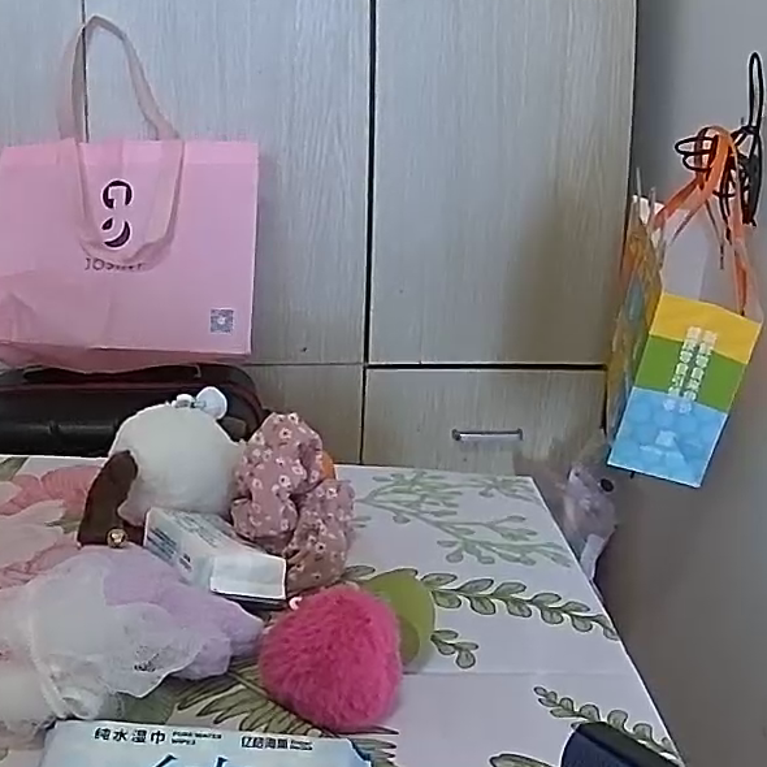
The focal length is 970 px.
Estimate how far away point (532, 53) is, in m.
1.079
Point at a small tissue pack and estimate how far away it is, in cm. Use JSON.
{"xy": [213, 544], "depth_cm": 45.4}
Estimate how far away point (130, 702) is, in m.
0.406
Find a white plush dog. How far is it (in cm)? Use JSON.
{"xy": [168, 449], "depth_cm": 50.8}
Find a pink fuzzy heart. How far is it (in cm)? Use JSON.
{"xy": [337, 657], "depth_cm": 37.1}
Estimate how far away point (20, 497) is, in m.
0.581
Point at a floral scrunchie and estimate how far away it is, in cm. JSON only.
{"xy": [294, 492], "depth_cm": 47.9}
